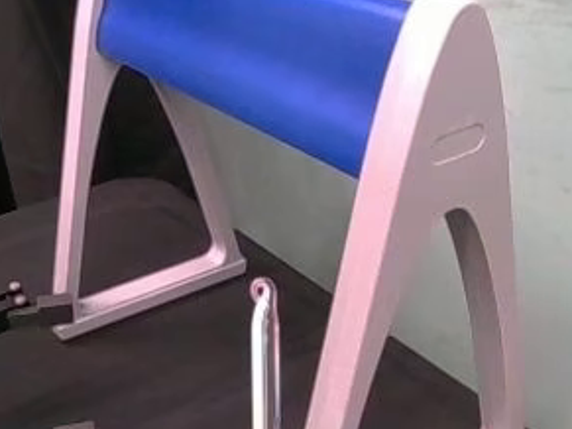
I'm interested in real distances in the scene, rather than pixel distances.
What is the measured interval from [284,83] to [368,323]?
0.371 ft

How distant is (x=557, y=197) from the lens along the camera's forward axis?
2.437ft

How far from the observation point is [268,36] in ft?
1.165

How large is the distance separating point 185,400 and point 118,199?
0.315 meters

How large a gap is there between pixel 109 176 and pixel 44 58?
0.285m

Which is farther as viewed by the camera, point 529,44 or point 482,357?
point 529,44

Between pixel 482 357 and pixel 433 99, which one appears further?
pixel 482 357

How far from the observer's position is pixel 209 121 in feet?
4.132

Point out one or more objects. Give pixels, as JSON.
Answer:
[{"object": "thermometer", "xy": [264, 418]}]

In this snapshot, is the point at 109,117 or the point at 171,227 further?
the point at 109,117

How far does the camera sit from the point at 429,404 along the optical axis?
49.7 centimetres

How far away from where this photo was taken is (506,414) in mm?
409

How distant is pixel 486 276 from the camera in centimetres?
34.7

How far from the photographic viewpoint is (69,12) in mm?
915

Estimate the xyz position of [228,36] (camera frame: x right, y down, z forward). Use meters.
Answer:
(-0.028, -0.085, 0.380)

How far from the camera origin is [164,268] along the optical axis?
650mm

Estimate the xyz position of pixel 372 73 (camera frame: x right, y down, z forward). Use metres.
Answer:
(0.032, -0.053, 0.303)

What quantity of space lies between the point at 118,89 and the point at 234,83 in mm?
774
